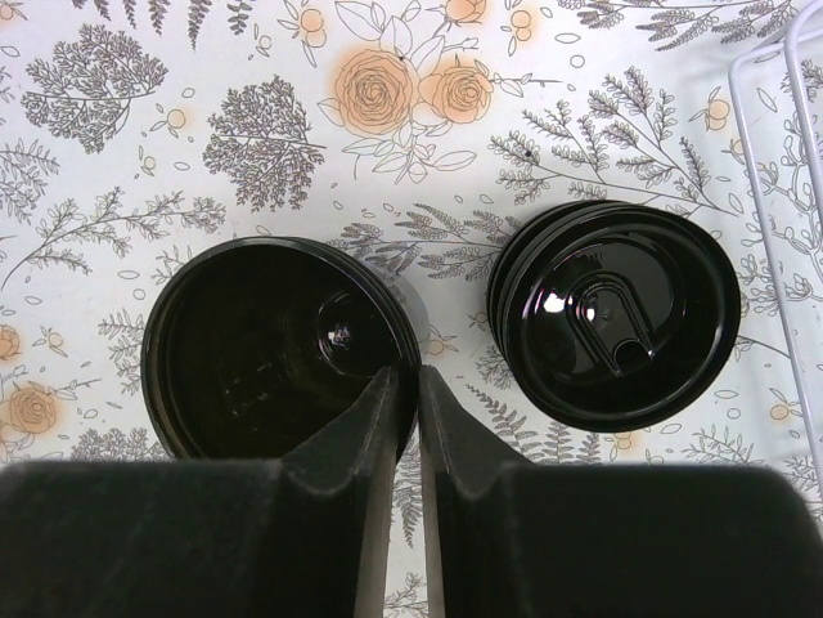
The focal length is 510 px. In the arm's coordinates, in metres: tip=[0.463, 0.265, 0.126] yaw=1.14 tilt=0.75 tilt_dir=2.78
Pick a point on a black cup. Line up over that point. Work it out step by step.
Black cup: at (270, 331)
Spot straight below the gripper: (407, 379)
Error right in the picture ≈ -0.059 m
Error up in the picture ≈ 0.006 m
Picture right, in the arm's axes = (cos(yaw), sin(yaw)) = (cos(1.14), sin(1.14)) = (0.418, 0.909)
Picture up, in the arm's axes = (-sin(yaw), cos(yaw)) = (-0.909, 0.418)
Move = error right × picture right + error up × picture up = -0.059 × (0.418, 0.909) + 0.006 × (-0.909, 0.418) = (-0.030, -0.051) m
Goal = tip + move = (0.463, 0.265) + (-0.030, -0.051) = (0.433, 0.214) m
Distance to move = √((-0.030)² + (-0.051)²) = 0.059 m
Already lined up (within 0.02 m)? 0.059 ≥ 0.02, so no
